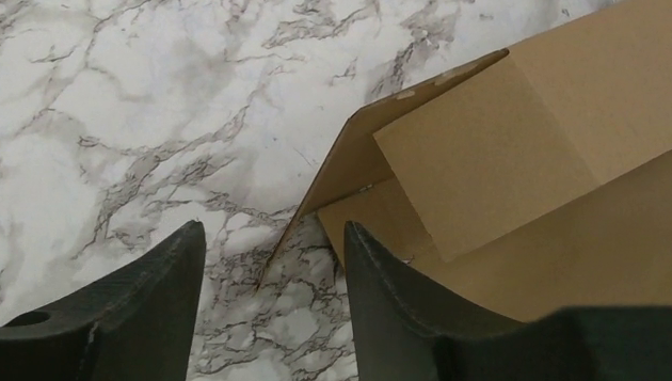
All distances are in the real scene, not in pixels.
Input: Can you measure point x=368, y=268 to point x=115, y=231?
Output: 24.5 cm
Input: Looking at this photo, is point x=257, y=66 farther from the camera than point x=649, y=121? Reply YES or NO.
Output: YES
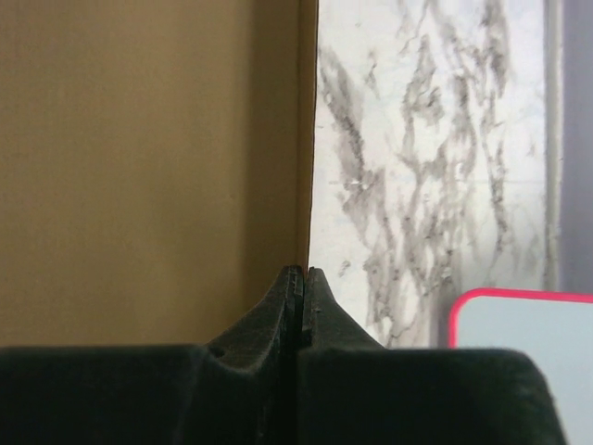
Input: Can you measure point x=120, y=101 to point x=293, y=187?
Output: 8.9 cm
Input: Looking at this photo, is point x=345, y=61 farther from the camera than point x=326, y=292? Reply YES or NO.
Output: YES
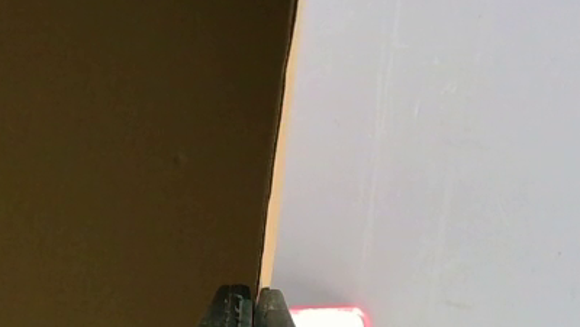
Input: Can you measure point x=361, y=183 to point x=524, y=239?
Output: 15.2 cm
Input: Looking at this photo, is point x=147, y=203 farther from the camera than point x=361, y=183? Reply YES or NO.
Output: NO
